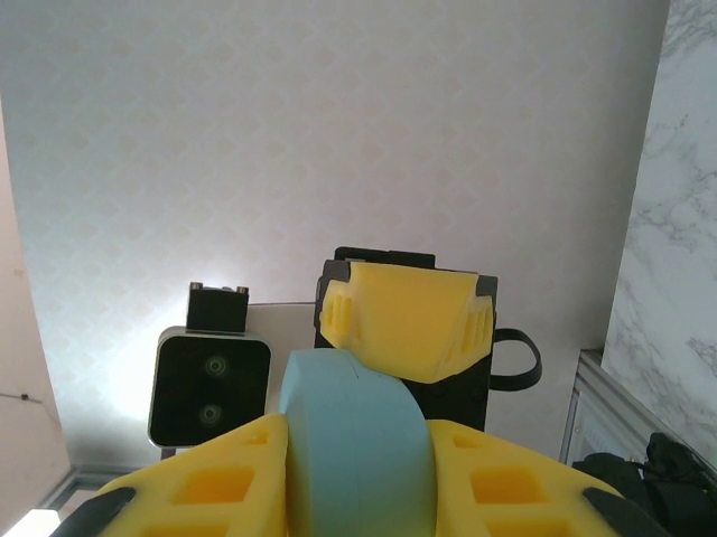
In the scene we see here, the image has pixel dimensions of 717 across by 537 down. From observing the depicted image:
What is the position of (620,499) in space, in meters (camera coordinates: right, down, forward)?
(0.037, 0.032, 0.062)

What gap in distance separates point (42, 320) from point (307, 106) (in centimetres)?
57.3

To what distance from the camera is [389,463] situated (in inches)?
2.92

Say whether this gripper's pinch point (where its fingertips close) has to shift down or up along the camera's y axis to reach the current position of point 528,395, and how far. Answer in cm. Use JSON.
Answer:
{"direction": "down", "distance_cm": 18.4}

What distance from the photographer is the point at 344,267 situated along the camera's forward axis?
132 mm

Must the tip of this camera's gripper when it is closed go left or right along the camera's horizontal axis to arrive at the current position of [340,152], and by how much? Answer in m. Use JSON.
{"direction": "left", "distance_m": 0.029}

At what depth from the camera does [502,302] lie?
73.5cm

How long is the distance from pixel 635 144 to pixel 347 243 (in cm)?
47.0

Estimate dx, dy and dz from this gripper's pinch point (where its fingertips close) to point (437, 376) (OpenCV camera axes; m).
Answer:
(0.017, -0.012, 0.005)

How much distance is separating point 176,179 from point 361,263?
644mm

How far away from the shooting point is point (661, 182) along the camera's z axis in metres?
0.571

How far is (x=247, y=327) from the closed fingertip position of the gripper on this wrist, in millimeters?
98

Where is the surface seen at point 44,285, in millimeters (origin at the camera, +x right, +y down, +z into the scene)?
(-521, 23, 726)

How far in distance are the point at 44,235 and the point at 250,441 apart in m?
0.796

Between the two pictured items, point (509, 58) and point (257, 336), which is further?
point (509, 58)

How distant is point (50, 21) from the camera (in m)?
0.628

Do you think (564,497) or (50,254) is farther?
(50,254)

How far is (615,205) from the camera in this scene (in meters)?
0.698

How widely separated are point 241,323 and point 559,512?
0.454ft

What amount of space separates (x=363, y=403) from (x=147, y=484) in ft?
0.121

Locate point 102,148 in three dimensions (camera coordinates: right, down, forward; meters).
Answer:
(-0.391, -0.189, 0.670)

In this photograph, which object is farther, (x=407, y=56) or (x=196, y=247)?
(x=196, y=247)

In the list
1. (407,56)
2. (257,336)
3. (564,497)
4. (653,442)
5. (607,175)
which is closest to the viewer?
(564,497)

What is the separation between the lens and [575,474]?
6.8cm

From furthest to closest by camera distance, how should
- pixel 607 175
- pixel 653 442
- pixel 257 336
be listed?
1. pixel 607 175
2. pixel 653 442
3. pixel 257 336

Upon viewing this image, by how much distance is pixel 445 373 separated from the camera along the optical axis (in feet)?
0.335

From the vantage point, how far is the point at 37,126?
0.664 m
